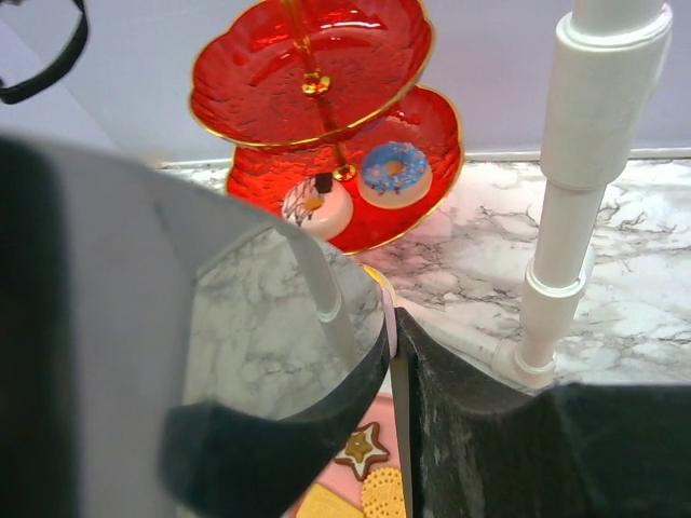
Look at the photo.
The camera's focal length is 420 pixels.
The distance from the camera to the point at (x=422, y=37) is 31.9 centimeters.
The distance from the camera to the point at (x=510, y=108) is 52.9 centimeters.
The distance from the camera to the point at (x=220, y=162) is 75.4 centimeters.
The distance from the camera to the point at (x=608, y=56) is 13.4 centimeters.
